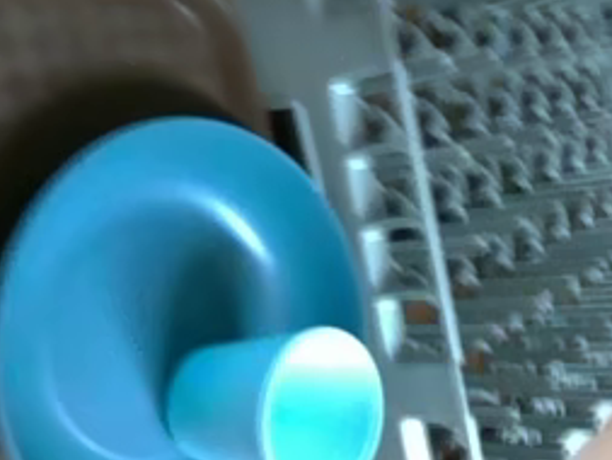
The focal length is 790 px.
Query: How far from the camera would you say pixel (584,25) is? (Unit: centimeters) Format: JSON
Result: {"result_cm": 73}
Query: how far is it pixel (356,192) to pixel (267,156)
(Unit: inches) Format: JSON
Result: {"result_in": 2}
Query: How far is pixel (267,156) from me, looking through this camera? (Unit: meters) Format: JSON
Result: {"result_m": 0.39}
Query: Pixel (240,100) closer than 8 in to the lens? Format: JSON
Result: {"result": false}
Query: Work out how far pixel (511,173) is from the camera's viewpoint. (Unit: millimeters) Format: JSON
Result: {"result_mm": 623}
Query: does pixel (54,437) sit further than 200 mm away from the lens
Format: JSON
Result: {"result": true}
